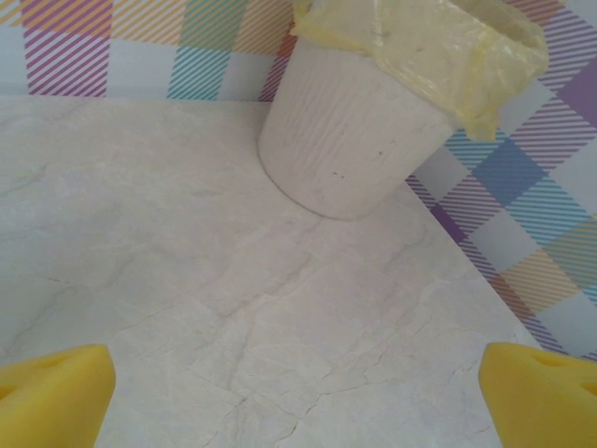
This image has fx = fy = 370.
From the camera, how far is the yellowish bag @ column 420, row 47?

33.7 cm

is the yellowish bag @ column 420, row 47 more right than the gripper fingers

Yes

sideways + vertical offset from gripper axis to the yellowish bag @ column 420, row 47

Right by 11.8 cm, up by 7.3 cm

